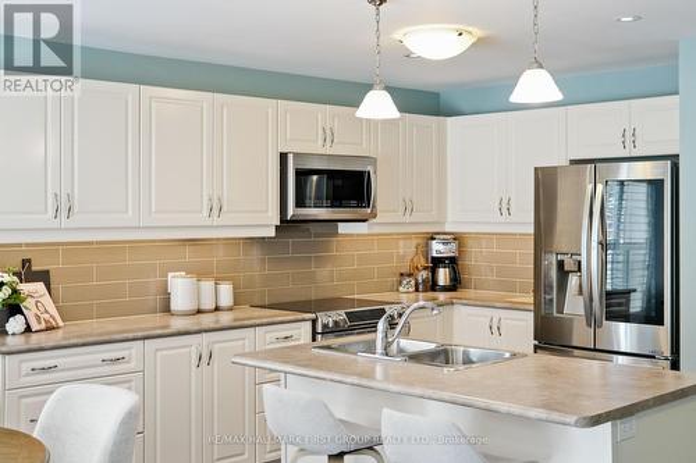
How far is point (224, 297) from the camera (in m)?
5.29
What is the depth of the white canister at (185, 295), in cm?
507.0
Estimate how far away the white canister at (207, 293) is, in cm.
519.5
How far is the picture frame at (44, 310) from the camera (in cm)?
448.0
